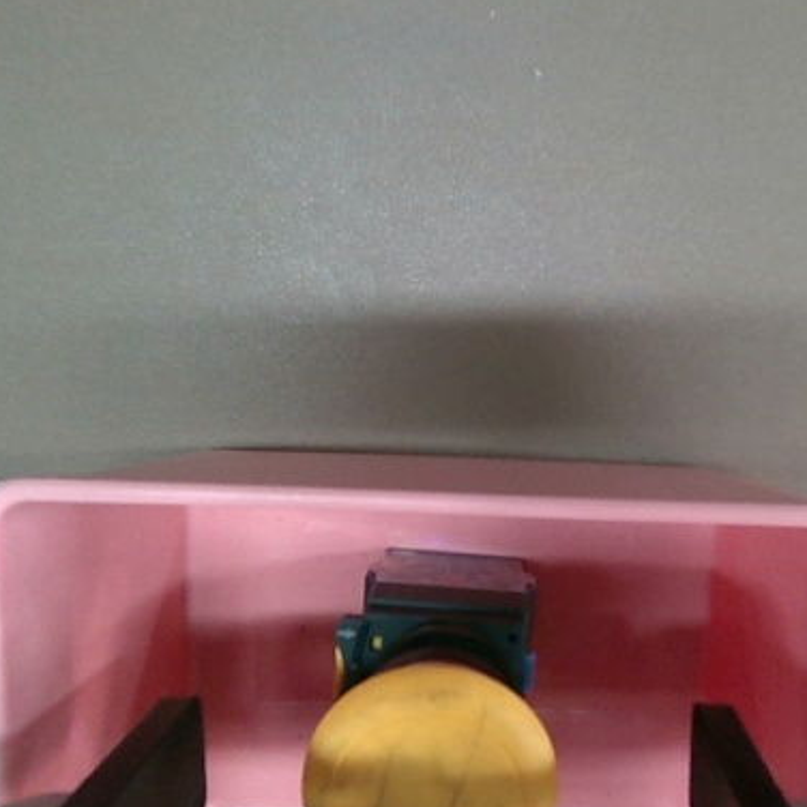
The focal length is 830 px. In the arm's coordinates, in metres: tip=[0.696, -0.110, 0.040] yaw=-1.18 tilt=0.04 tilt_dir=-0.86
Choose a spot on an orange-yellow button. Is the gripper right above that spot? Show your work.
Orange-yellow button: pixel (430, 795)
Going straight down, the gripper lands at: (455, 724)
Gap right in the picture ≈ -0.003 m
Gap up in the picture ≈ 0.009 m (as if seen from straight overhead; perspective puts the point's pixel below the landing spot)
Picture right, in the arm's axes = (cos(yaw), sin(yaw)) = (cos(-1.18), sin(-1.18)) = (0.381, -0.925)
Picture up, in the arm's axes = (-sin(yaw), cos(yaw)) = (0.925, 0.381)
Move = gap right · picture right + gap up · picture up = -0.003 · (0.381, -0.925) + 0.009 · (0.925, 0.381) = (0.007, 0.006) m
Target = tip + move = (0.696, -0.110) + (0.007, 0.006) = (0.703, -0.104) m
Length of the move = √(0.007² + 0.006²) = 0.009 m
Lined up (within 0.02 m)? 0.009 < 0.02, so yes
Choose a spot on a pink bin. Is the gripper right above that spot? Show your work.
Pink bin: pixel (441, 494)
Going straight down, the gripper lands at: (455, 724)
Gap right in the picture ≈ -0.001 m
Gap up in the picture ≈ 0.051 m
Picture right, in the arm's axes = (cos(yaw), sin(yaw)) = (cos(-1.18), sin(-1.18)) = (0.381, -0.925)
Picture up, in the arm's axes = (-sin(yaw), cos(yaw)) = (0.925, 0.381)
Move = gap right · picture right + gap up · picture up = -0.001 · (0.381, -0.925) + 0.051 · (0.925, 0.381) = (0.047, 0.020) m
Target = tip + move = (0.696, -0.110) + (0.047, 0.020) = (0.743, -0.090) m
Length of the move = √(0.047² + 0.020²) = 0.051 m
Lined up (within 0.02 m)? 0.051 ≥ 0.02, so no
